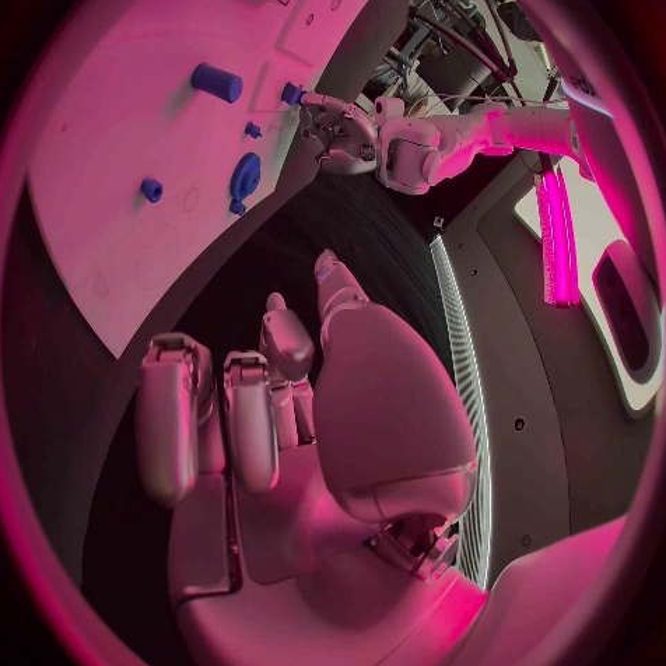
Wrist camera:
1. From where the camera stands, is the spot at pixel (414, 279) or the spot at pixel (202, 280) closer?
The spot at pixel (202, 280).
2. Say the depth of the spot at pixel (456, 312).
Approx. 2.14 m.
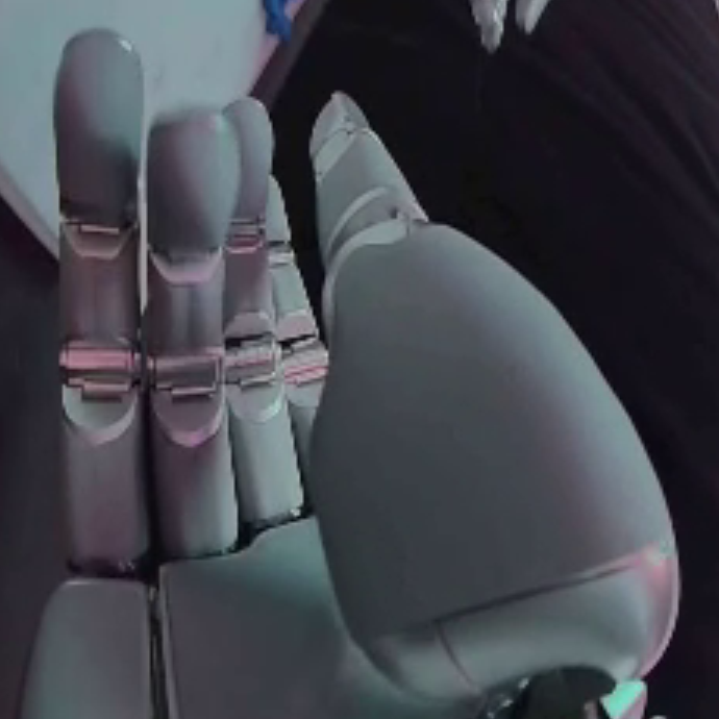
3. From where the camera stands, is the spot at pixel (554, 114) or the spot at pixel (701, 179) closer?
The spot at pixel (554, 114).
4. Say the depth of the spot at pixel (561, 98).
Approx. 1.00 m.
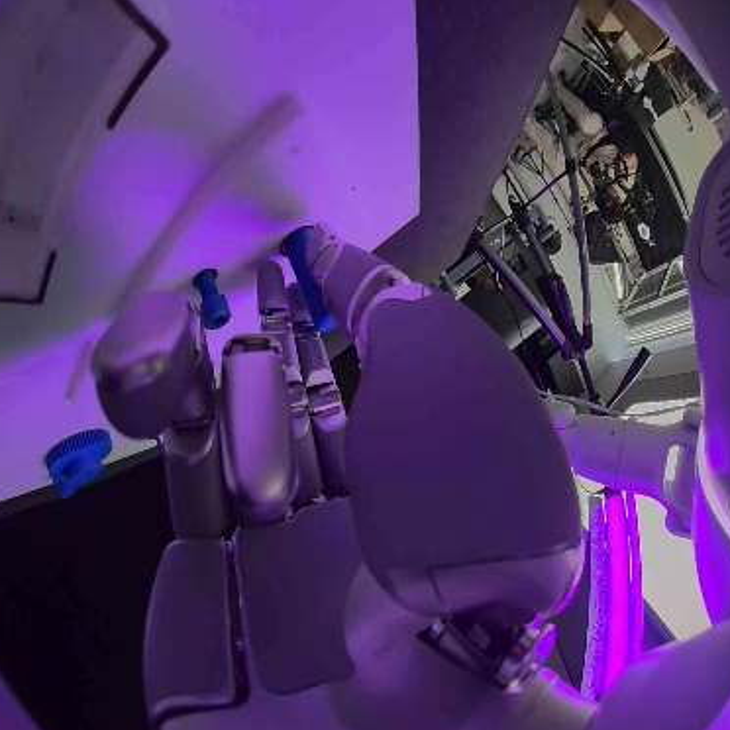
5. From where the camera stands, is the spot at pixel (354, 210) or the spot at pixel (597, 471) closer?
The spot at pixel (354, 210).
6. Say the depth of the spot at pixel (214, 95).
Approx. 0.05 m.
